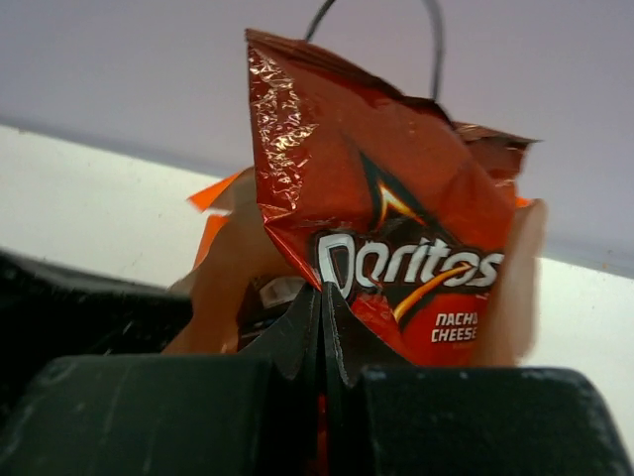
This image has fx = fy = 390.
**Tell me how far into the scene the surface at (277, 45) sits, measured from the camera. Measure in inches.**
Estimated at 5.2 in.

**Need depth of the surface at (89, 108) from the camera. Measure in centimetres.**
About 46.1 cm from the camera.

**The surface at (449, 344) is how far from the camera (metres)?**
0.188 m, roughly.

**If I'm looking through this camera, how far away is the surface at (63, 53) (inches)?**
The camera is 15.7 in from the surface at (63, 53).

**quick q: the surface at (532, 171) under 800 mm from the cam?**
yes

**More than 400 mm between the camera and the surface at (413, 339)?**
no

